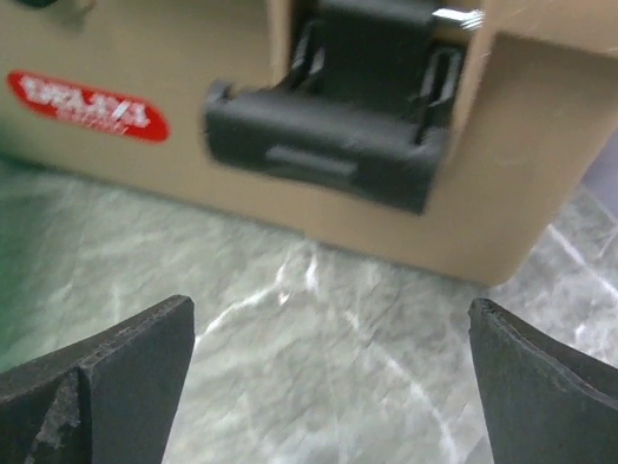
**Question:** I need the actual distance from point [363, 18] to point [578, 116], not the on-screen one. A rough figure will do. Spell it out.
**Answer:** eight centimetres

**Question:** Can you measure point [400, 461] to point [372, 33]? A rough figure will do. Spell it out.
**Answer:** sixteen centimetres

**Question:** What is the distance between the camera and point [363, 18]? A rough figure will do. Spell it out.
**Answer:** thirteen centimetres

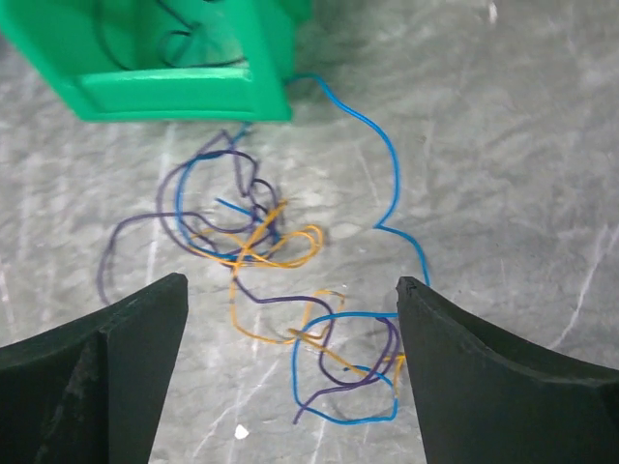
**Question:** I need the actual distance from point [112, 208] to point [517, 267], not the on-screen one. A rough figure will do. Spell it out.
**Answer:** twenty-three centimetres

**Question:** Can you measure point [213, 336] to point [281, 144]? A rough figure will do. Spell it out.
**Answer:** twelve centimetres

**Question:** What is the distance between the camera and point [517, 267]? A rough figure will do. Spell it out.
**Answer:** twenty centimetres

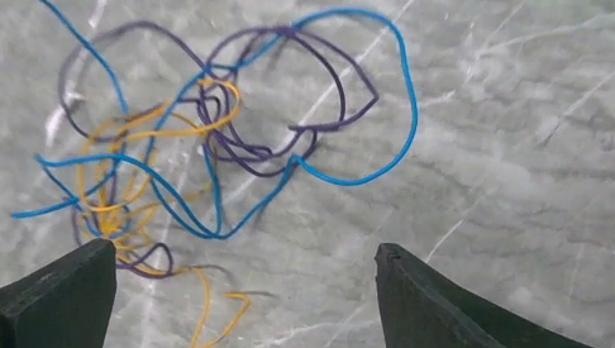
**Question:** I need the actual distance from point [546, 94] to point [614, 222], not the on-screen one. A rough figure will do. Spell it out.
**Answer:** five centimetres

**Question:** Can you measure point [437, 325] to point [486, 113]? A rough figure will do. Spell it out.
**Answer:** fourteen centimetres

**Question:** What is the distance between the camera and point [117, 95]? A rough figure will do. Spell it out.
**Answer:** twenty-six centimetres

